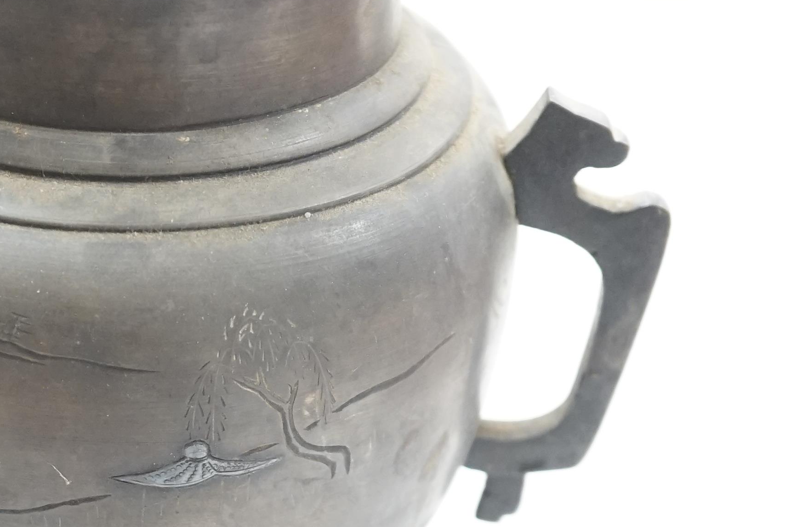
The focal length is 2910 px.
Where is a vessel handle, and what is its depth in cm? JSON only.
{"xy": [618, 307], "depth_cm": 65.7}
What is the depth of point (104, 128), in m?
0.590
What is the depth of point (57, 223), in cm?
58.1
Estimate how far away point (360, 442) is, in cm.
60.6
